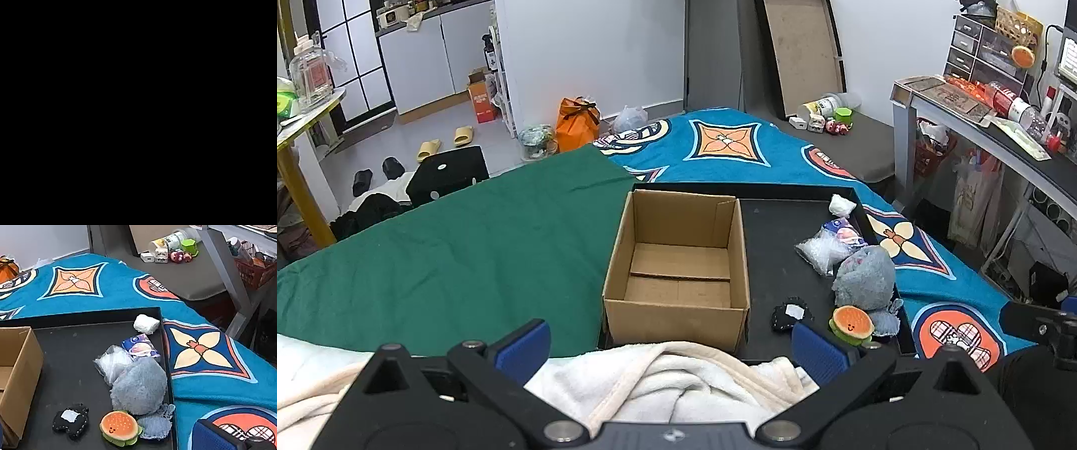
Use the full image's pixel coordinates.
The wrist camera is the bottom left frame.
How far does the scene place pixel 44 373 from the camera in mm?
542

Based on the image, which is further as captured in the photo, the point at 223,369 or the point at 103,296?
the point at 103,296

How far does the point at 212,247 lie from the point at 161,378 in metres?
0.366

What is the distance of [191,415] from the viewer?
1.526 feet

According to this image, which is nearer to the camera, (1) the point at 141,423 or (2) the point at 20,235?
(1) the point at 141,423

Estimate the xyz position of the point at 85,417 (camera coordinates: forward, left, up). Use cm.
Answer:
(44.8, 8.1, -12.6)

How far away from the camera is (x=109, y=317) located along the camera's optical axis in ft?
2.111

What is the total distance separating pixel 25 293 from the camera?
0.799 meters

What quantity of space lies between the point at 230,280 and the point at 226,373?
1.073ft

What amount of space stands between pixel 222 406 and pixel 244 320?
20.36 inches

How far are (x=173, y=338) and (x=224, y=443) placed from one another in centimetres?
50.6

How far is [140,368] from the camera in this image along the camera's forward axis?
0.438 metres

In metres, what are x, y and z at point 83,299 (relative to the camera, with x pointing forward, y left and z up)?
(0.753, 0.141, 0.099)

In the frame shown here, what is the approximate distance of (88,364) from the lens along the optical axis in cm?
55.8

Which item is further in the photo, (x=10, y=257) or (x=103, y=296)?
(x=10, y=257)

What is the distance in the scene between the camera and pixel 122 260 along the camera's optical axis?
1.010 m

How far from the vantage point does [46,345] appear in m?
0.607
